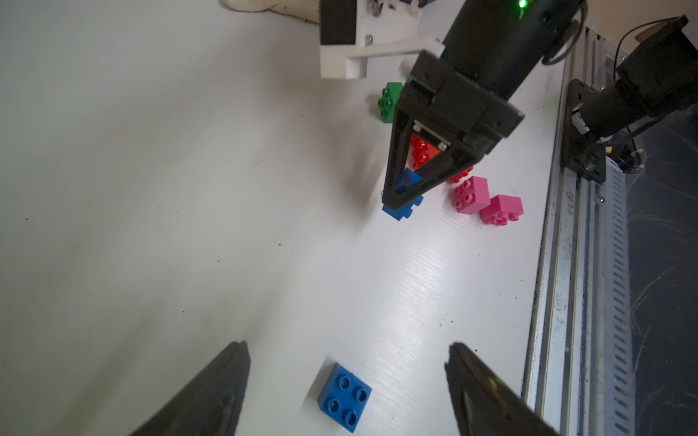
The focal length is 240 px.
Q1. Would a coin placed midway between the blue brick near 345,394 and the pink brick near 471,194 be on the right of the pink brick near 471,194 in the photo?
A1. no

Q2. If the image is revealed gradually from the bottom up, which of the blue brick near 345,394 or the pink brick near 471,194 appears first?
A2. the blue brick

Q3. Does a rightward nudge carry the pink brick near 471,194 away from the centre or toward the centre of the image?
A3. away from the centre

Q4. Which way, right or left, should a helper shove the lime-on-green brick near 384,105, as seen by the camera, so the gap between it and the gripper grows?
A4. right

